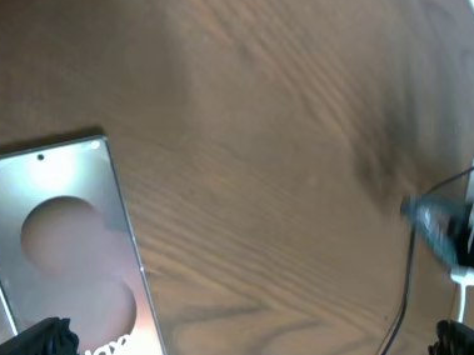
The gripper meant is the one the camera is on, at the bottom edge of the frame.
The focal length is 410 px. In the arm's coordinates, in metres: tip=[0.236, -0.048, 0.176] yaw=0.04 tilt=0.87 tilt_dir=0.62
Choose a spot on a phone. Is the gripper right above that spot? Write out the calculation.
Phone: pixel (43, 191)
Spot straight below the gripper: (32, 252)
Offset right in the picture ~ 0.003 m
Offset up in the picture ~ 0.034 m
Picture right, in the arm's axes = (cos(yaw), sin(yaw)) = (cos(0.04), sin(0.04)) = (0.999, 0.040)
Picture up, in the arm's axes = (-sin(yaw), cos(yaw)) = (-0.040, 0.999)
Move = offset right * picture right + offset up * picture up = 0.003 * (0.999, 0.040) + 0.034 * (-0.040, 0.999) = (0.002, 0.034) m
Target = tip + move = (0.236, -0.048) + (0.002, 0.034) = (0.238, -0.014) m
Length of the move = sqrt(0.002**2 + 0.034**2) = 0.034 m
Lined up (within 0.02 m)? 0.034 >= 0.02, so no
